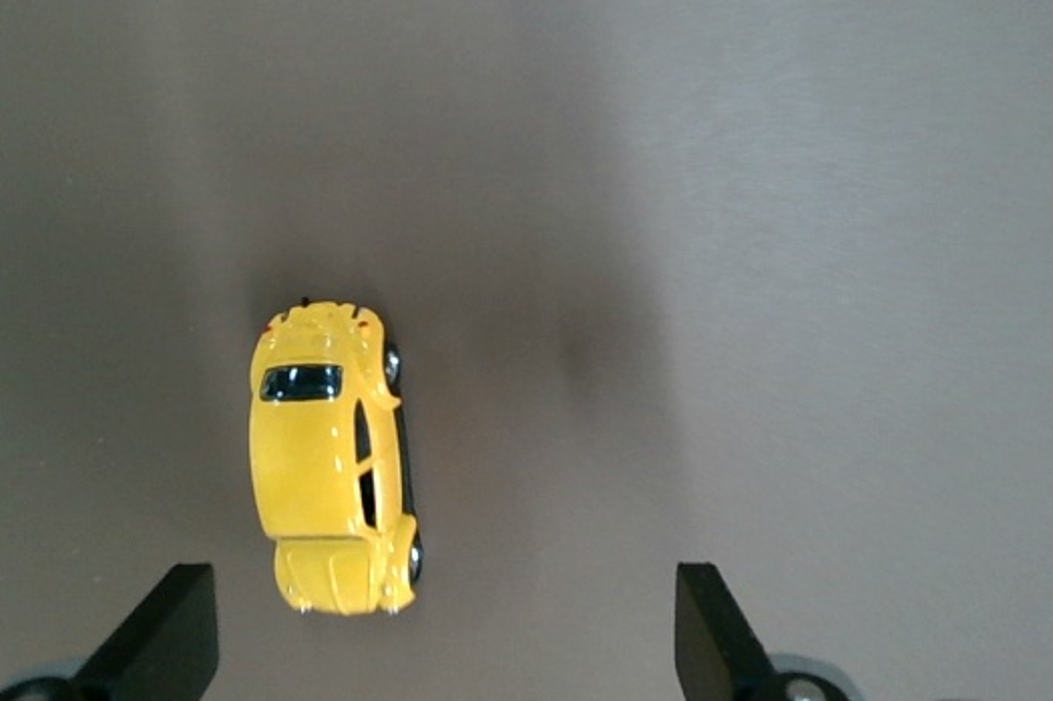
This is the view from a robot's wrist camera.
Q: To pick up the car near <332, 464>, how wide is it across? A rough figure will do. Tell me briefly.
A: 5 centimetres or so.
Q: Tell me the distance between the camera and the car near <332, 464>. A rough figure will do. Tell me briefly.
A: Roughly 23 centimetres.
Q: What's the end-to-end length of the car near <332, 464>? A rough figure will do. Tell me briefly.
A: 10 centimetres end to end.
